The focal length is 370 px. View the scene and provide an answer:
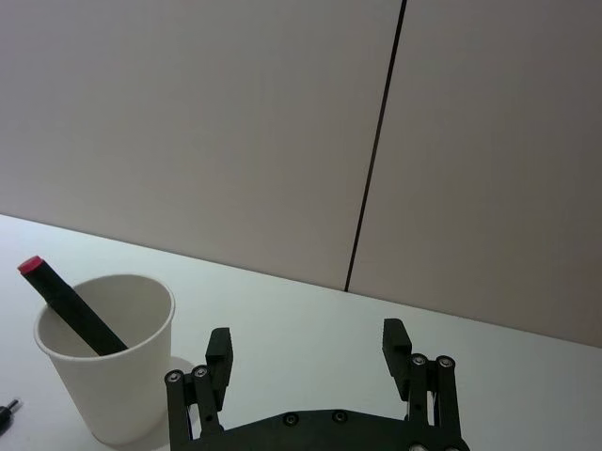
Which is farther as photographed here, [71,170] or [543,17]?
[71,170]

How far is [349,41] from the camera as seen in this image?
0.348m

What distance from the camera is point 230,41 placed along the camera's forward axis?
37.3 centimetres

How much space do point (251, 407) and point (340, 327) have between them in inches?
5.71

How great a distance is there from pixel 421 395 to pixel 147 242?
0.473m

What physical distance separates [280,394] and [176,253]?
0.263m

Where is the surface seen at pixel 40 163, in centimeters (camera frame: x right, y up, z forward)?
(-35.7, 8.7, 50.7)

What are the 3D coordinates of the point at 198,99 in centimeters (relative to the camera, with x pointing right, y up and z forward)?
(-11.1, 14.1, 41.1)

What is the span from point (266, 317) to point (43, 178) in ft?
1.234

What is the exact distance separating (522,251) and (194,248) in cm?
40.9

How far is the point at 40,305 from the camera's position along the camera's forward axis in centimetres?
42.1

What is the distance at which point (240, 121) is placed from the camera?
0.413 meters

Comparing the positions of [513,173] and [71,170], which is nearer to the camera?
[513,173]

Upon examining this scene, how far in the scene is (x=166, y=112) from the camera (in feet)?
1.404

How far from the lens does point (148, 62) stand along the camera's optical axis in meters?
0.404

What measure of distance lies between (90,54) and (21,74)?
4.26 inches

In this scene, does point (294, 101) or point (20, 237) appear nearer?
point (294, 101)

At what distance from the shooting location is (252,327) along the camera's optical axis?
1.402 ft

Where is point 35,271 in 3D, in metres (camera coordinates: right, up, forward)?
(-0.178, -0.031, 0.248)

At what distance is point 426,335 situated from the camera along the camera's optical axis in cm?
44.6

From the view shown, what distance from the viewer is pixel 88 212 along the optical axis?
1.749 feet

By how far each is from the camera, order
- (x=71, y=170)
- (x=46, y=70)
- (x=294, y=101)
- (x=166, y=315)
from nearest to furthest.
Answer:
(x=166, y=315), (x=294, y=101), (x=46, y=70), (x=71, y=170)

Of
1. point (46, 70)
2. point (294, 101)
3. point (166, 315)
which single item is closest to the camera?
point (166, 315)
